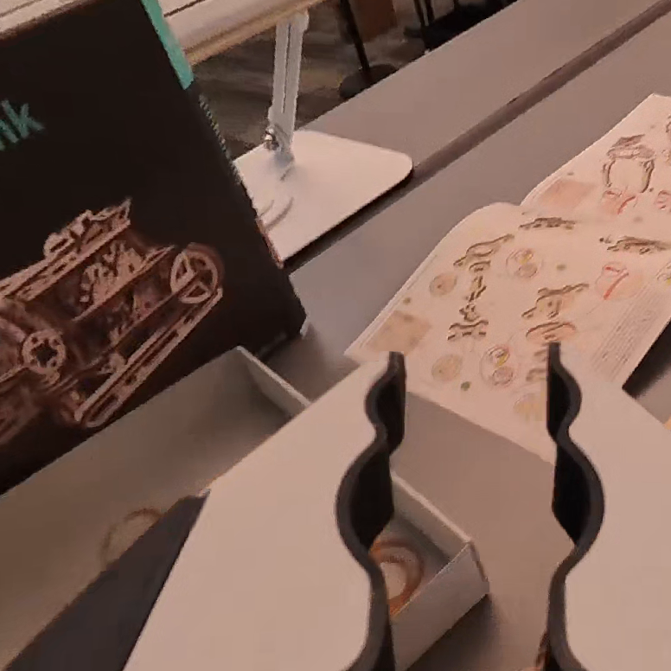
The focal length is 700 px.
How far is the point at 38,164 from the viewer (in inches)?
11.55

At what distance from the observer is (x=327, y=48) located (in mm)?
3288

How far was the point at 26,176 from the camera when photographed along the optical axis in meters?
0.292

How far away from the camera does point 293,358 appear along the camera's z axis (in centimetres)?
37.9

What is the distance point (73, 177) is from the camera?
30.2 centimetres
